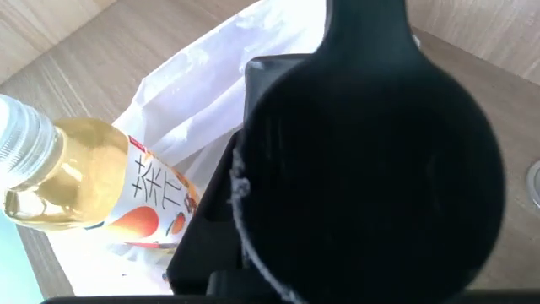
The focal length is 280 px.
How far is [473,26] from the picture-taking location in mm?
273

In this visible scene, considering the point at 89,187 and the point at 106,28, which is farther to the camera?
the point at 106,28

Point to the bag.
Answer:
[211,93]

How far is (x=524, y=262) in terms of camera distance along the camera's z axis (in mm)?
207

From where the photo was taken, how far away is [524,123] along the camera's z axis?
25.5 centimetres

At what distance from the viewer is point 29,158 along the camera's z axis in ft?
0.389

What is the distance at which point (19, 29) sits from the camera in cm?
38.9

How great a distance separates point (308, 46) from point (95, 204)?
23.2 centimetres

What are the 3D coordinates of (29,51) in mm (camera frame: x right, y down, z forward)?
(-363, -149, 410)

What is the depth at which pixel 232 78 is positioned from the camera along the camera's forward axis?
29.8 cm

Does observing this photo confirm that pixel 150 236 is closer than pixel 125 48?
Yes

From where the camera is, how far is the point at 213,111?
0.287 m

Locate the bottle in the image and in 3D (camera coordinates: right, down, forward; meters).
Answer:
(67, 182), at (-0.098, 0.016, 0.132)

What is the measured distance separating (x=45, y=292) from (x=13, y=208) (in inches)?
7.72

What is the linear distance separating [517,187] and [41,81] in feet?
1.913

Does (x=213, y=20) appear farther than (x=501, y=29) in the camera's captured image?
Yes

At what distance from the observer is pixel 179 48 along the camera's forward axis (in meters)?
0.377

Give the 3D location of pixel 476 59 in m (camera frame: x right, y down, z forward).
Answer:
(0.220, -0.096, 0.292)

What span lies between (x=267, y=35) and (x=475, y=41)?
21.4cm
